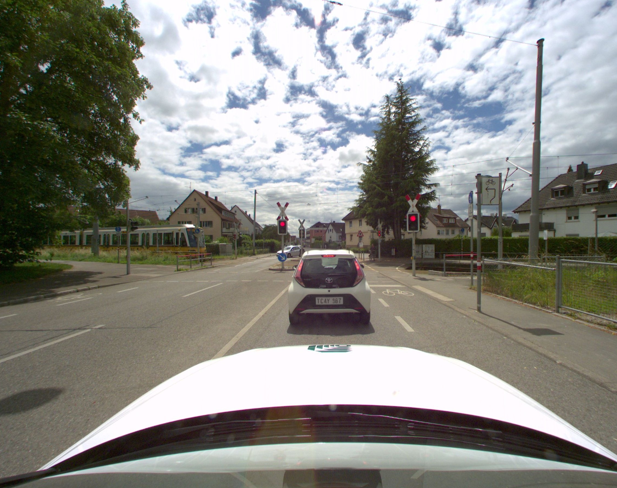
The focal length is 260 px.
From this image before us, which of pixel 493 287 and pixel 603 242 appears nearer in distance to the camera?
pixel 493 287

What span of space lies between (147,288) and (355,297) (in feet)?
30.4

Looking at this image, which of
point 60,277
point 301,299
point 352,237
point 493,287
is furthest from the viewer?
point 352,237

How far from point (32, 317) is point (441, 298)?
10178 millimetres

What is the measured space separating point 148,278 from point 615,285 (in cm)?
1794

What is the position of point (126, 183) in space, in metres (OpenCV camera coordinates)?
(-10.42, -3.40, 15.95)

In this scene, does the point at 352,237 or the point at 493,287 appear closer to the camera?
the point at 493,287

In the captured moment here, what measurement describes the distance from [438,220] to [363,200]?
124 ft

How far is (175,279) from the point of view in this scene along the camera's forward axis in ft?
44.5

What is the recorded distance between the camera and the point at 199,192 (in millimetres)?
57716

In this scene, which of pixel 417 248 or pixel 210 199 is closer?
pixel 417 248

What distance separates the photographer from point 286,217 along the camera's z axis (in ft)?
57.9

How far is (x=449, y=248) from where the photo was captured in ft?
83.4

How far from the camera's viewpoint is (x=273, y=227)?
73186 millimetres

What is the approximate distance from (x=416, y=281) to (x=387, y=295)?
11.6ft

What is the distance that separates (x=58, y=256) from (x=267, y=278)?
2776 cm

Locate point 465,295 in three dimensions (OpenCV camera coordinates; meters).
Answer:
(4.61, 1.50, 7.46)

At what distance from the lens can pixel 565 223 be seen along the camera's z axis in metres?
29.7

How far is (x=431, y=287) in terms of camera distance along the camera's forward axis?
9.22 metres

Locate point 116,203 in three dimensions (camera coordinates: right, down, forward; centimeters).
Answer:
(-1109, -234, 1618)

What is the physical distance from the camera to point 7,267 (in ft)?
44.4

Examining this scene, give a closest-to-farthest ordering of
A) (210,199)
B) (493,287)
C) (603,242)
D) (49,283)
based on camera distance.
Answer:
(493,287)
(49,283)
(603,242)
(210,199)

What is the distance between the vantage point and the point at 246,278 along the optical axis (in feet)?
43.1
